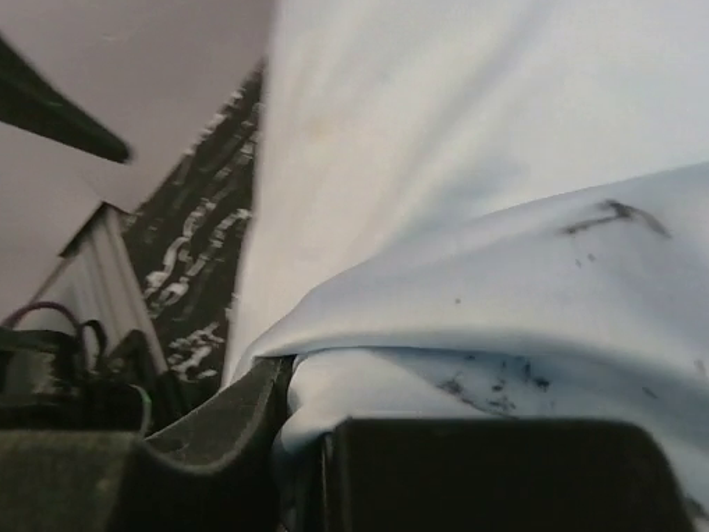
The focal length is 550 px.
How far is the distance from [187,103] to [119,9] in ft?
0.39

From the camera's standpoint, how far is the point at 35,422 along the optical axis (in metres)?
0.37

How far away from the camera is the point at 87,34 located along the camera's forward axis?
1.823 feet

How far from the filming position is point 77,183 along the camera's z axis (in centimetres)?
64.6

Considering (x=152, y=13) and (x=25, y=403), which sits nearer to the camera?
(x=25, y=403)

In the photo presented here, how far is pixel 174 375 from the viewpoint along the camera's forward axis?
1.598 ft

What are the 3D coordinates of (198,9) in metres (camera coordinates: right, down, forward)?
(-0.169, -0.278, 0.590)

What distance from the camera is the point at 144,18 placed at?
22.50 inches

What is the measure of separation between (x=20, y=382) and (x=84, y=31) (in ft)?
1.23

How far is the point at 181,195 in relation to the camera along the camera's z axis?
1.964 feet

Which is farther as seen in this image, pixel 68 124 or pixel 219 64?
pixel 219 64

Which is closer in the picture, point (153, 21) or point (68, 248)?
point (153, 21)

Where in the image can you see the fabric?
(511, 290)

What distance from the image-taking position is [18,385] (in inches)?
14.32

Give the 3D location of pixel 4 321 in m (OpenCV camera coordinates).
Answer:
(-0.473, 0.074, 0.715)

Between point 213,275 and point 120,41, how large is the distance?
0.28 metres

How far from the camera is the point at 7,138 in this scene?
0.58m

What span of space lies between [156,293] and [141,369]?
81 mm
